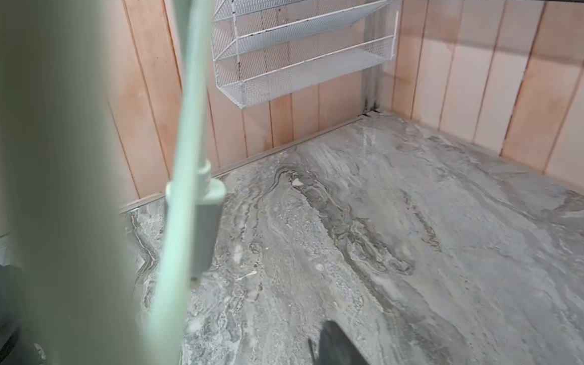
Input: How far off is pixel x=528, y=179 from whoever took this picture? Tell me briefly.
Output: Approximately 23.6in.
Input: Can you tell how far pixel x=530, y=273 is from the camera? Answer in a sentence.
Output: The depth is 18.3in.
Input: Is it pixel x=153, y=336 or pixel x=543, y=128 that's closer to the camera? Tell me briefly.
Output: Looks like pixel x=153, y=336.
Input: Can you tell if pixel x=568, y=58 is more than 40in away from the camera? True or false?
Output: False.
